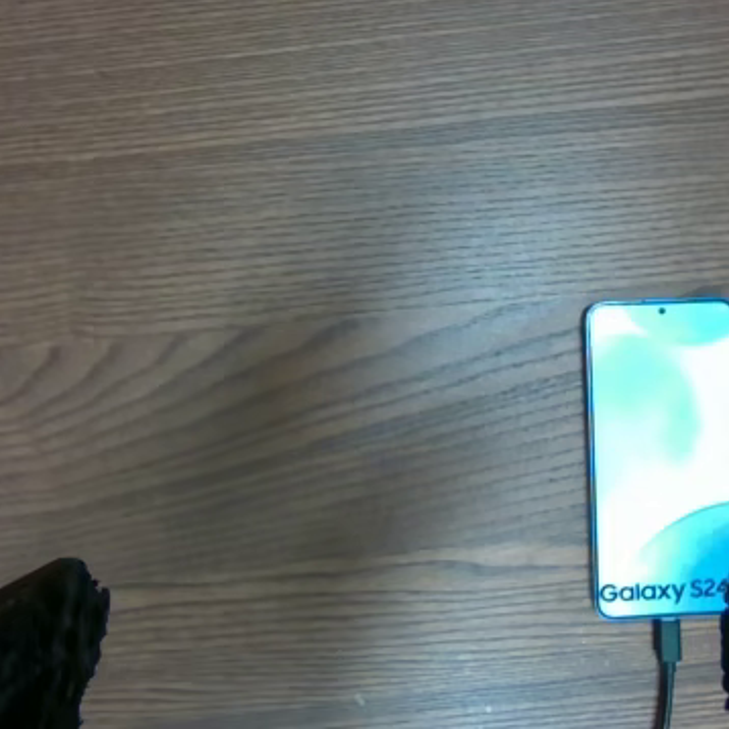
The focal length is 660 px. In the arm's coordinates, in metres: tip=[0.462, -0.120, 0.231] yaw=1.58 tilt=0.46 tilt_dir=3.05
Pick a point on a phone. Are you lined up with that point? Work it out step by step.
Phone: at (660, 341)
Spot straight below the gripper: (395, 432)
Error right in the picture ≈ 0.130 m
Error up in the picture ≈ 0.047 m
Picture right, in the arm's axes = (cos(yaw), sin(yaw)) = (cos(1.58), sin(1.58)) = (-0.009, 1.000)
Picture up, in the arm's axes = (-sin(yaw), cos(yaw)) = (-1.000, -0.009)
Move = error right × picture right + error up × picture up = 0.130 × (-0.009, 1.000) + 0.047 × (-1.000, -0.009) = (-0.048, 0.130) m
Goal = tip + move = (0.462, -0.120) + (-0.048, 0.130) = (0.414, 0.010) m
Length of the move = √((-0.048)² + 0.130²) = 0.139 m
Lined up (within 0.02 m)? 0.139 ≥ 0.02, so no
